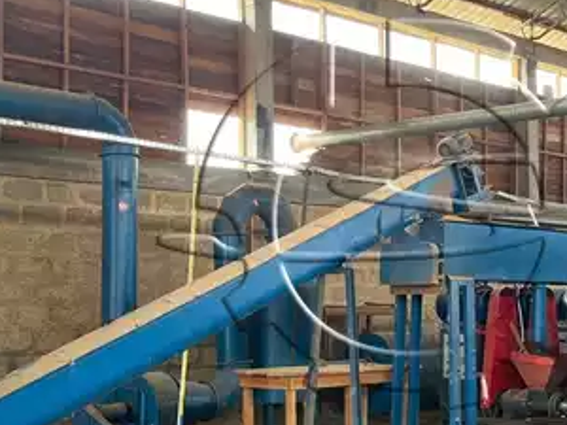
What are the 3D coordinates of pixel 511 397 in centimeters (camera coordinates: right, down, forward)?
(242, 198, 1072)

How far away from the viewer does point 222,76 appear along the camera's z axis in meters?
15.1

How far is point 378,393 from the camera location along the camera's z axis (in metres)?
14.0

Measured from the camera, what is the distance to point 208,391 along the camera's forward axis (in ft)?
38.1

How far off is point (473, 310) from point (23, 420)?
11.8 feet

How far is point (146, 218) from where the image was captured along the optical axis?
44.9ft

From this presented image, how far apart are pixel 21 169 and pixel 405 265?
19.6 feet

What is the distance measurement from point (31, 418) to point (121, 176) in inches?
192

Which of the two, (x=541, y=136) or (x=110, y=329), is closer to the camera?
(x=110, y=329)

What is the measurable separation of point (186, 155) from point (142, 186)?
101 centimetres

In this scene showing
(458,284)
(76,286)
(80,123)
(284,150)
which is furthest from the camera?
(284,150)

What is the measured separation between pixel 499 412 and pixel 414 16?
335 inches

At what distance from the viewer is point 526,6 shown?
1854 centimetres

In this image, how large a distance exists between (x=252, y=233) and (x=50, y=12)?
13.3 ft

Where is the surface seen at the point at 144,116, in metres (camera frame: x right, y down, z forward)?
(-1.85, -1.30, 14.23)

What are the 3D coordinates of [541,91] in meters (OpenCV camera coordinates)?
(5.09, -2.39, 19.91)

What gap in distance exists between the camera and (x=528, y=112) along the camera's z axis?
9871 millimetres

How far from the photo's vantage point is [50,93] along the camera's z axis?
10412 millimetres

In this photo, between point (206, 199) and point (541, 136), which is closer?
point (206, 199)

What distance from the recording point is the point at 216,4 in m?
15.3

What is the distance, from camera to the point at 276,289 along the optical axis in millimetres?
6594

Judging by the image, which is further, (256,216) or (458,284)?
(256,216)

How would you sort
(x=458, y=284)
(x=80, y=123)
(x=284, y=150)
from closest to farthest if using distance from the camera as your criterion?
(x=458, y=284) < (x=80, y=123) < (x=284, y=150)
